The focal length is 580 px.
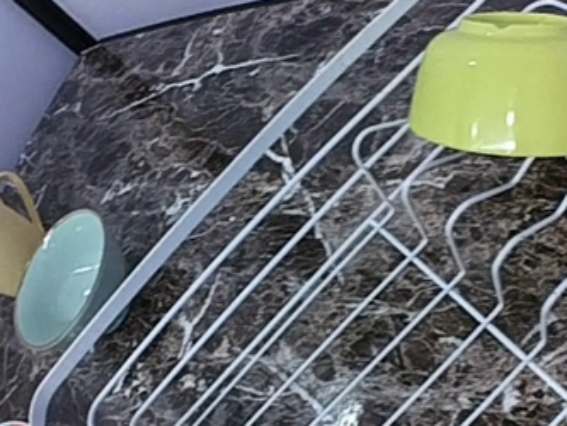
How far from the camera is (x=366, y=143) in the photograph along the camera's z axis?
1.350 feet

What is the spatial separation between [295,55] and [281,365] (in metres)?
0.283

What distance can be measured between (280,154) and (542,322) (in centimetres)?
24.7

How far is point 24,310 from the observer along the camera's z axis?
0.458 m

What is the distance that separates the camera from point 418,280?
0.336 metres

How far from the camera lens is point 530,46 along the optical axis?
0.755 ft

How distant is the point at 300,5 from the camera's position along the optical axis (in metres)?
0.552

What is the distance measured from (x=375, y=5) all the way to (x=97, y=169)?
0.334 meters

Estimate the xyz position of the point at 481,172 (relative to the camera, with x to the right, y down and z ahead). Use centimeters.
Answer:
(12.2, -2.6, 34.7)

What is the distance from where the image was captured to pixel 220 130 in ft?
1.697

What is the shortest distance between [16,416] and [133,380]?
0.171 m

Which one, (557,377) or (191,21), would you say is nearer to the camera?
(557,377)

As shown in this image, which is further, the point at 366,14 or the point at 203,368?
the point at 366,14

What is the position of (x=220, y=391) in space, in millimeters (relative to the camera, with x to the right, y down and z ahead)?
(-44, 117, 376)

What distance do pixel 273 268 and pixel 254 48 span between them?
252 millimetres

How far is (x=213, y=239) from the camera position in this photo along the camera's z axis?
452mm

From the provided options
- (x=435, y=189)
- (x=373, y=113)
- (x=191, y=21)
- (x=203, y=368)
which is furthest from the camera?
(x=191, y=21)

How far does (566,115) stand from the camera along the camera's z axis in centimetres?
22.3

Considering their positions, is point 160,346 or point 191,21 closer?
point 160,346

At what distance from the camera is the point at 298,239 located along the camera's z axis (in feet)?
1.320

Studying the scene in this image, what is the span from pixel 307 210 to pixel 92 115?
39.5cm

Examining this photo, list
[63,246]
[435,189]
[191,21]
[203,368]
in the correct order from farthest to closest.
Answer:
[191,21]
[63,246]
[203,368]
[435,189]

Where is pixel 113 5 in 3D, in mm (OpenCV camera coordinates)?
(-242, -290, 766)
